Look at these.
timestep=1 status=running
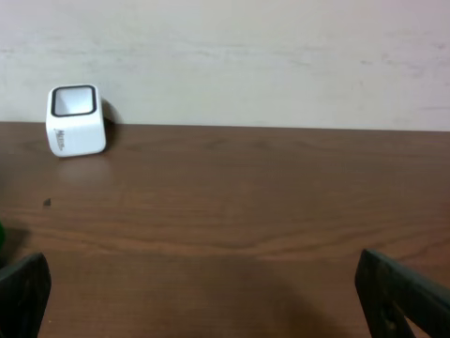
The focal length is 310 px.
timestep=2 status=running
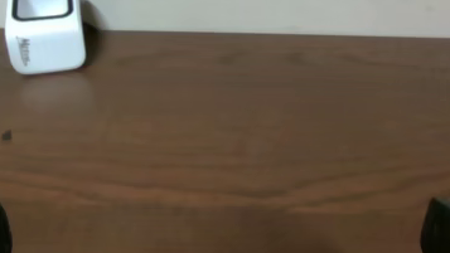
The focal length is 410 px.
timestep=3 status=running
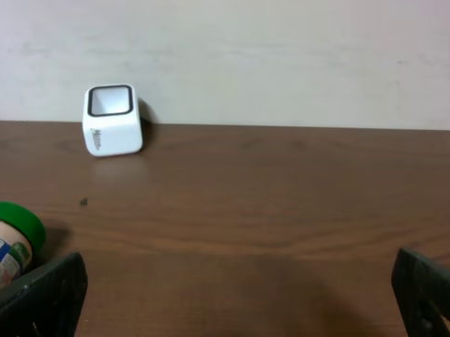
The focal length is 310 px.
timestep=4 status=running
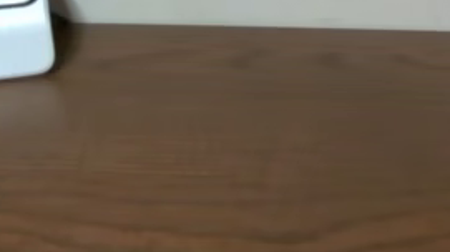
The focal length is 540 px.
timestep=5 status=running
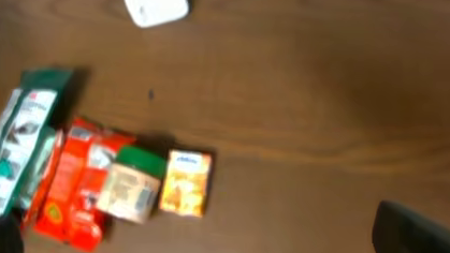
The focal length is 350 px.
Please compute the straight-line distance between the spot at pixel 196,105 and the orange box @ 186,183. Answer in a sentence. The spot at pixel 196,105 and the orange box @ 186,183 are 11.8 centimetres apart.
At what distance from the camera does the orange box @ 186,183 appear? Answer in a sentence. The image puts the orange box @ 186,183 at a depth of 43.2 centimetres.
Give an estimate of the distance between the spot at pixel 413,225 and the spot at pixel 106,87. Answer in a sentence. Taking depth into account, the spot at pixel 413,225 and the spot at pixel 106,87 are 49.8 centimetres apart.
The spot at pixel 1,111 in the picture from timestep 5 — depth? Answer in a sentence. From the lens, the spot at pixel 1,111 in the picture from timestep 5 is about 53.2 centimetres away.
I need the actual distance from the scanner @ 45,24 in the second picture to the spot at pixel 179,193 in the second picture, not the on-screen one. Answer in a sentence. distance from the scanner @ 45,24 in the second picture to the spot at pixel 179,193 in the second picture is roughly 27.4 centimetres
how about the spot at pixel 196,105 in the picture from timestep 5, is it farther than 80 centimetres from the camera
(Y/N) N
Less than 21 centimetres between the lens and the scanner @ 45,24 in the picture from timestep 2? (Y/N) N
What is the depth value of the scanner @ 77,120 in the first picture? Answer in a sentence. The depth of the scanner @ 77,120 in the first picture is 45.6 centimetres.
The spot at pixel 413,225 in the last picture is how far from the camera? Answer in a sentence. The range from the camera to the spot at pixel 413,225 in the last picture is 8.5 centimetres.
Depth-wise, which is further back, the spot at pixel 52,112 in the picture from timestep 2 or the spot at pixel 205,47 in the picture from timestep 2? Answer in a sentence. Of the spot at pixel 52,112 in the picture from timestep 2 and the spot at pixel 205,47 in the picture from timestep 2, the more distant from the viewpoint is the spot at pixel 205,47 in the picture from timestep 2.
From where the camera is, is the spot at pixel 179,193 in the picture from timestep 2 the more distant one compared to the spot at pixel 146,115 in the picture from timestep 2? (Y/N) N
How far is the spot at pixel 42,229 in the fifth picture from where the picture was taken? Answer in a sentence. The depth of the spot at pixel 42,229 in the fifth picture is 45.1 centimetres.
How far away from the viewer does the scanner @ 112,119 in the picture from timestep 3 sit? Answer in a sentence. The image puts the scanner @ 112,119 in the picture from timestep 3 at a depth of 48.2 centimetres.
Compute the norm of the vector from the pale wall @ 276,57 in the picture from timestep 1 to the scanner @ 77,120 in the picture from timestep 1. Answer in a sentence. The estimated distance from the scanner @ 77,120 in the picture from timestep 1 to the pale wall @ 276,57 in the picture from timestep 1 is 35.4 centimetres.
